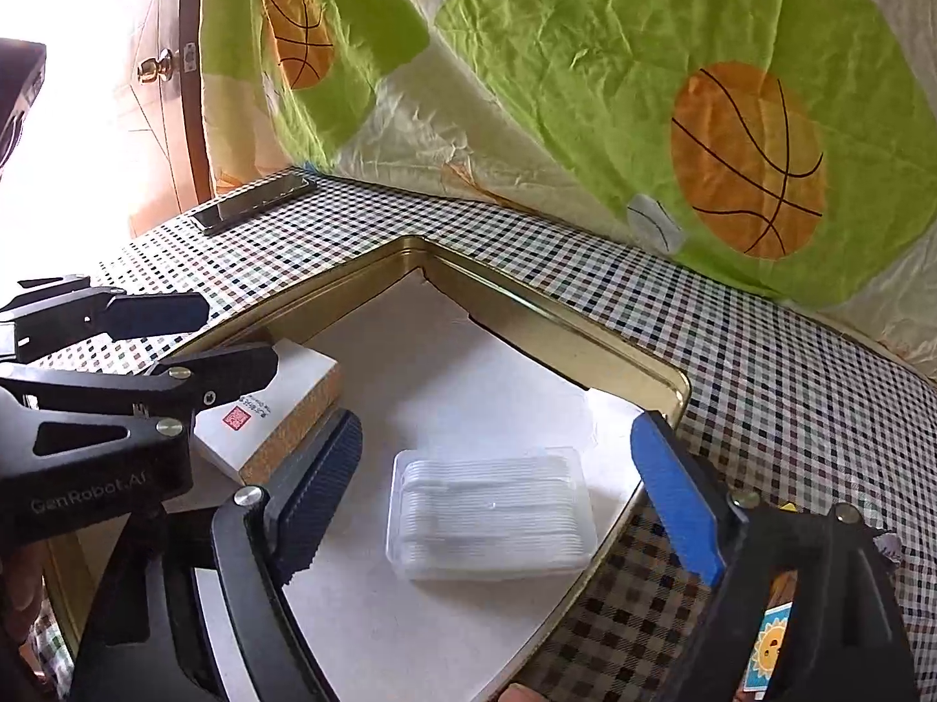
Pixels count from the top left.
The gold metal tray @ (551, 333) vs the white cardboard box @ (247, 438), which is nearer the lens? The white cardboard box
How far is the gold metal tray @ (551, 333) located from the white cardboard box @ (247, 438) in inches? 6.6 inches
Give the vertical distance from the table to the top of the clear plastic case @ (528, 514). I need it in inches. 0.8 inches
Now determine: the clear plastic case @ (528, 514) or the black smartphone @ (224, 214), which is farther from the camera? The black smartphone
